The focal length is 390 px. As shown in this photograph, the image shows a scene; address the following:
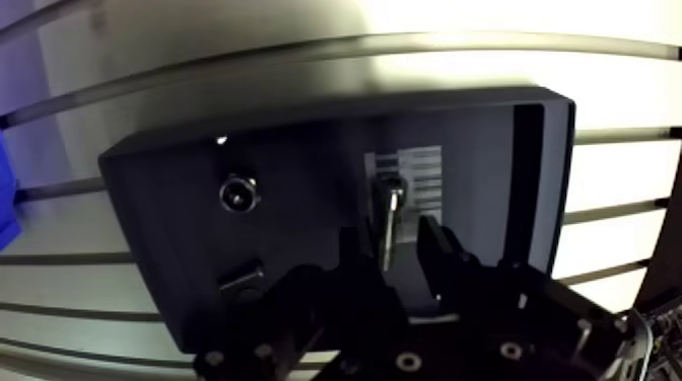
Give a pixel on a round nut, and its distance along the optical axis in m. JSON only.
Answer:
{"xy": [240, 193], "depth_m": 0.178}

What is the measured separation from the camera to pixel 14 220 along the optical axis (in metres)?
0.186

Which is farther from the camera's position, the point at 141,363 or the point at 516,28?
the point at 141,363

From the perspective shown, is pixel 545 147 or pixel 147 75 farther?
pixel 147 75

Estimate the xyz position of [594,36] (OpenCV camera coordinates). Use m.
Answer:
(0.139, -0.082, 0.155)

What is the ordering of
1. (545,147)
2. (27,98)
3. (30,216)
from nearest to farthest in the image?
1. (545,147)
2. (27,98)
3. (30,216)

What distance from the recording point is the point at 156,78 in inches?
6.74

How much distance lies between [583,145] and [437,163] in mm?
89

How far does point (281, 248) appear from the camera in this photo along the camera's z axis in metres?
0.198

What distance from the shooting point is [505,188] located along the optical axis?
181mm

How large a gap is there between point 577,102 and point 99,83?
0.246 m

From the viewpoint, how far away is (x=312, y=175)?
18.0 cm

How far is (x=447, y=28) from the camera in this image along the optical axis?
154mm

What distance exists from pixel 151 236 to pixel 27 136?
10.5cm

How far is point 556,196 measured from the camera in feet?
0.518

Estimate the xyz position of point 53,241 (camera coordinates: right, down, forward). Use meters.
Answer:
(-0.182, 0.032, 0.212)

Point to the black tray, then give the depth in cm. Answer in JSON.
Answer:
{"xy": [152, 233], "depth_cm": 18.5}

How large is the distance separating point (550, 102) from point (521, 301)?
0.081 metres

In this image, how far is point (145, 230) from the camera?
18.0 centimetres
